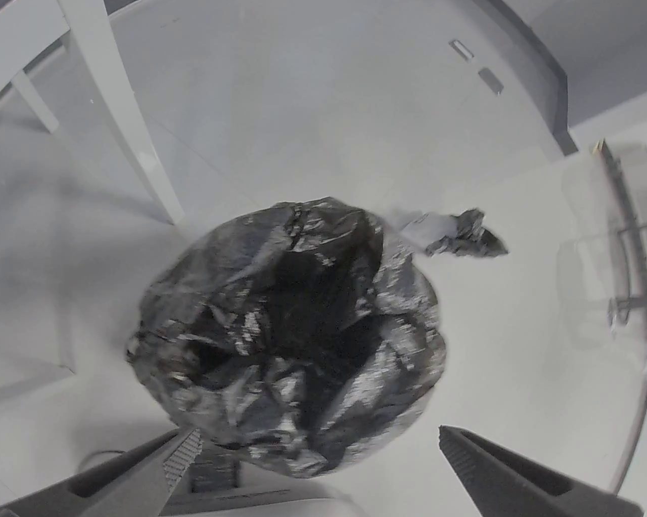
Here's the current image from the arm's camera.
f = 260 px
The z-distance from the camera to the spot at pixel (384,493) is 17 in.
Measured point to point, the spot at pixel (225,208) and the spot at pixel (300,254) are 11 in apart.
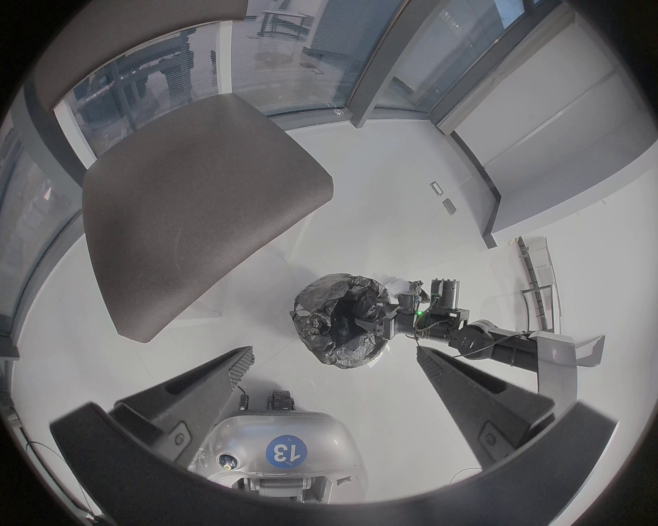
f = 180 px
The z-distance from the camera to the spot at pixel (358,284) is 18 in.
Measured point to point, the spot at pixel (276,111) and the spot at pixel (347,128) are 20 in apart.
